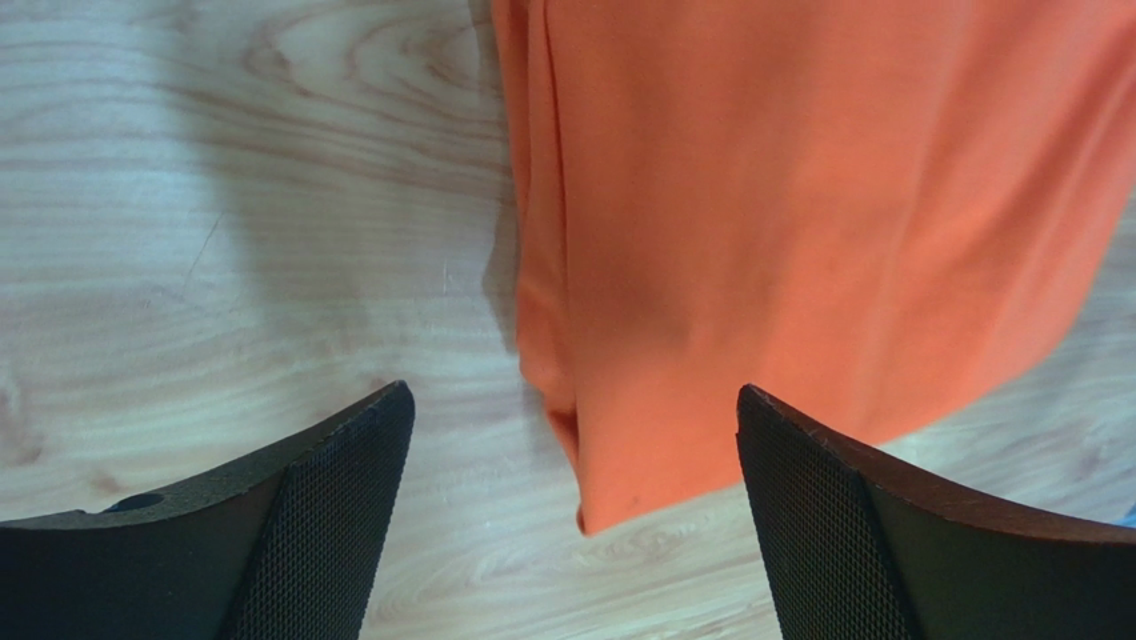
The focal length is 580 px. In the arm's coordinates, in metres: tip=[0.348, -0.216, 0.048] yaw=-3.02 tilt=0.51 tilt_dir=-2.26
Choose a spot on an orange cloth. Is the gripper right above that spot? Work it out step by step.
Orange cloth: pixel (826, 174)
Where the gripper would land: (536, 338)
Offset right in the image ≈ 0.083 m
Offset up in the image ≈ 0.045 m
Image right, in the arm's axes = (cos(yaw), sin(yaw)) = (cos(-3.02), sin(-3.02)) = (-0.993, -0.121)
Image up, in the arm's axes = (-sin(yaw), cos(yaw)) = (0.121, -0.993)
Move = offset right × image right + offset up × image up = 0.083 × (-0.993, -0.121) + 0.045 × (0.121, -0.993) = (-0.077, -0.055) m
New position = tip + move = (0.348, -0.216) + (-0.077, -0.055) = (0.271, -0.271) m
Distance to move = √((-0.077)² + (-0.055)²) = 0.095 m
Lined up (within 0.02 m)? 0.095 ≥ 0.02, so no
